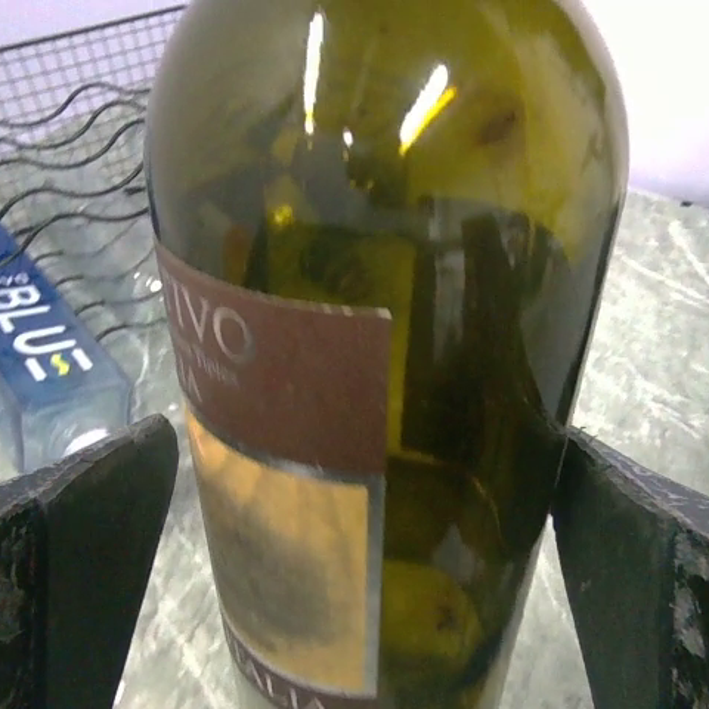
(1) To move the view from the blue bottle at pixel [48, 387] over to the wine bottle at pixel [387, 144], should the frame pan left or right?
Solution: Right
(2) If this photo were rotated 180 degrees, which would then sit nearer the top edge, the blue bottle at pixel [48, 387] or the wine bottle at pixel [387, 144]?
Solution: The blue bottle
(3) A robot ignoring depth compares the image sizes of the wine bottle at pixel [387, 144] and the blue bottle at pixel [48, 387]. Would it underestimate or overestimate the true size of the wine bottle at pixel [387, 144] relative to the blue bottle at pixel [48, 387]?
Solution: Overestimate
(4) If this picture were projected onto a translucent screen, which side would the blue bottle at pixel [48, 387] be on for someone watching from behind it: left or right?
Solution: Right
